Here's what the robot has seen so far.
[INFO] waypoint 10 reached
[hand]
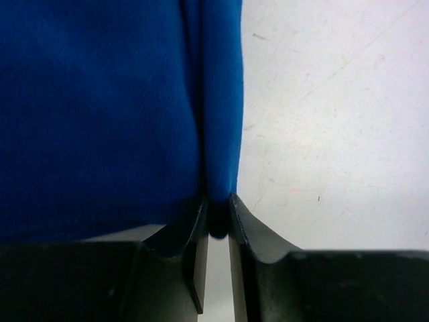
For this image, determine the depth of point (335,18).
20.1 cm.
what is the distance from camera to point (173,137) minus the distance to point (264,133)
Depth difference is -3.8 cm.
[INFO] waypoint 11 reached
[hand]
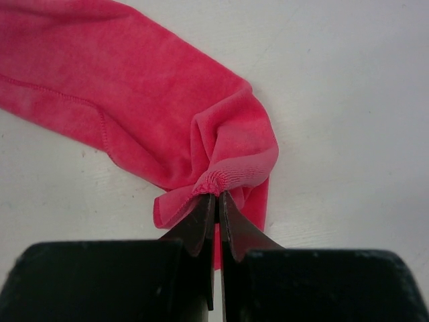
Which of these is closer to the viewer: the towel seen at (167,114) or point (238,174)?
That would be point (238,174).
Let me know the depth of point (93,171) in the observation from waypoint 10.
Roughly 13.9 cm.
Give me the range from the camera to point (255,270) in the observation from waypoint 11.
3.5 cm, roughly.
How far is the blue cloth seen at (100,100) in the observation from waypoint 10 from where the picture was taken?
Somewhere near 13.1 cm.
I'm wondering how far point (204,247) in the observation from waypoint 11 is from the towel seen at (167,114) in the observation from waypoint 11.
About 23.9 cm.
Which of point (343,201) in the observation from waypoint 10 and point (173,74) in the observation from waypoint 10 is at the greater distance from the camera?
Point (343,201) in the observation from waypoint 10 is the more distant one.
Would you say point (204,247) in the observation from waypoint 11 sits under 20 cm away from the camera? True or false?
True.
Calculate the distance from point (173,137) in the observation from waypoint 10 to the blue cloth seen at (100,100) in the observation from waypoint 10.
Straight line: 4.0 cm.
